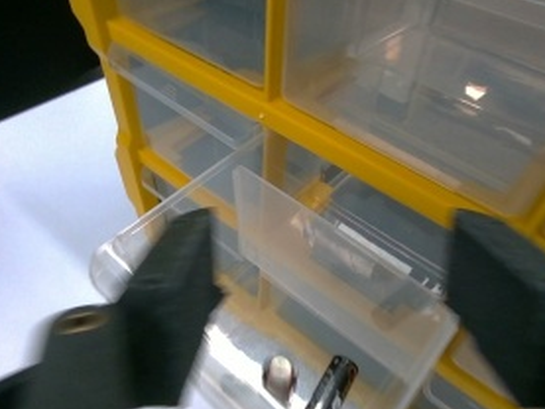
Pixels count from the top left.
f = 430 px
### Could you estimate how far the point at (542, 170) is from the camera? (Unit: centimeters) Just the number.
13.4

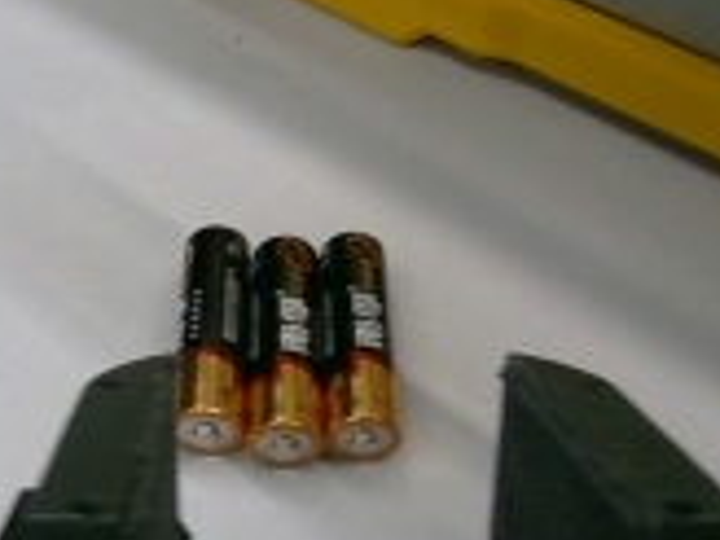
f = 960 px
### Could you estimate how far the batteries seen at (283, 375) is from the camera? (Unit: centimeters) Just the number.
17.4

